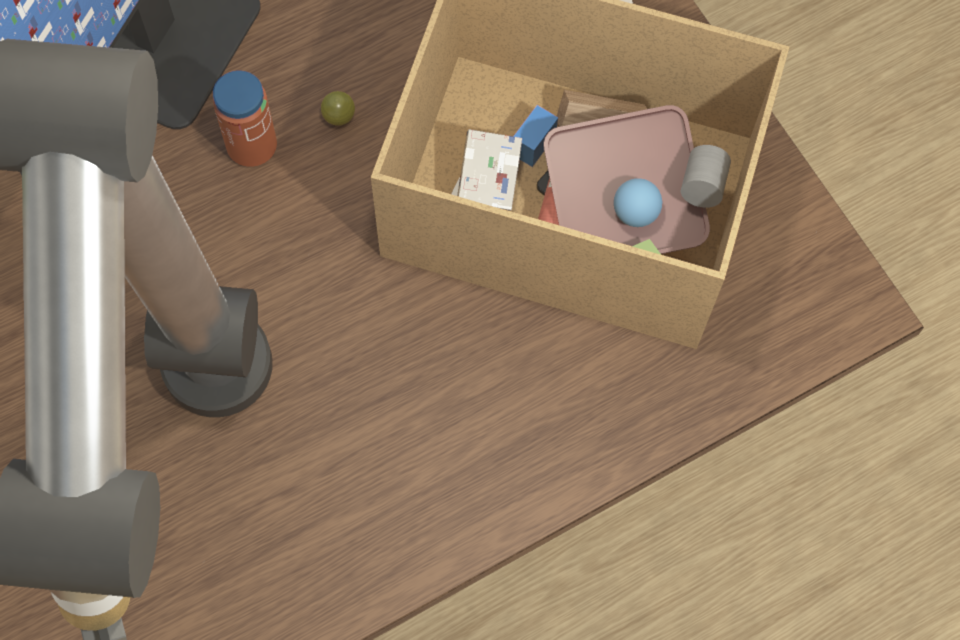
Input: What is the distance between the camera and the ball located at [637, 202]? Reply in plain English.
Output: The camera is 6.1 feet from the ball located at [637, 202].
Input: Please give distance of pixel [188, 310] from pixel [704, 319]. Reply in plain English.
Output: It comes to 2.0 feet.
Input: is pixel [647, 174] behind pixel [189, 237] depth-wise
Output: yes
Input: What's the depth to the tray located at [617, 160]? Reply in plain English.
Output: About 6.3 feet from the camera.
Input: Next: pixel [188, 310] or pixel [440, 312], which is closer to the camera? Reply in plain English.
Output: That's pixel [188, 310].
